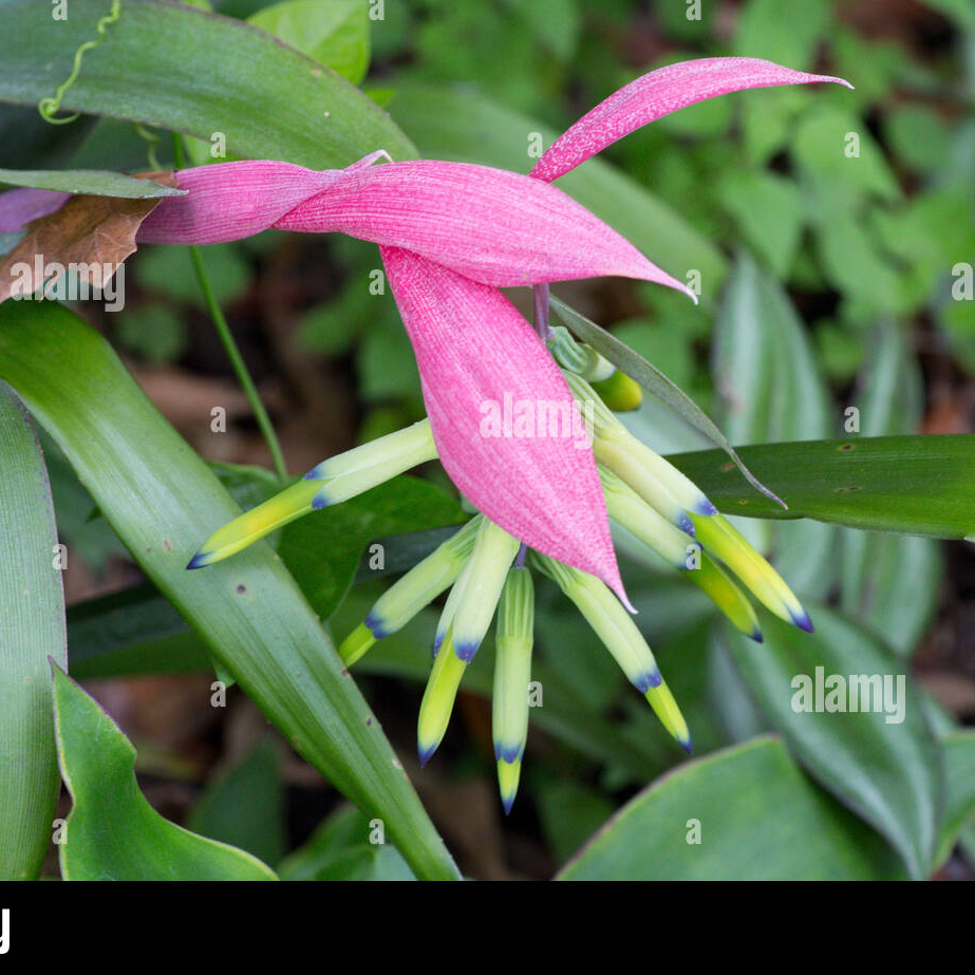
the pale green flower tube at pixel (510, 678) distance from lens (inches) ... 9.3
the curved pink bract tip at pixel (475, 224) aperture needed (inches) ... 0.6
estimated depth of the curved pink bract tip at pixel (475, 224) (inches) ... 8.5
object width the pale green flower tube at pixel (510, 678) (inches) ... 0.2
